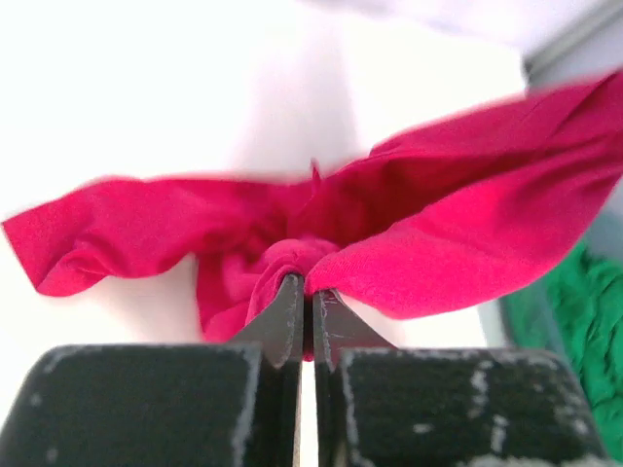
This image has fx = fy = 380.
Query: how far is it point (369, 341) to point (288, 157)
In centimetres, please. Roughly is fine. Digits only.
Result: 39
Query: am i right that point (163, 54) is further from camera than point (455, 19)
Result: Nope
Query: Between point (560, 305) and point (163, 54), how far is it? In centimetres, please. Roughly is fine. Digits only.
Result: 60
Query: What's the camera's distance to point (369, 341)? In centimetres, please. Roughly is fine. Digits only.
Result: 8
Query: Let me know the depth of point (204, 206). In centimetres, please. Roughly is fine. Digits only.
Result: 35
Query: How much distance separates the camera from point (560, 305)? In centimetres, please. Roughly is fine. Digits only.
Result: 50
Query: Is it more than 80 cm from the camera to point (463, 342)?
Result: Nope
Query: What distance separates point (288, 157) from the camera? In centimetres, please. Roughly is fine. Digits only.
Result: 45
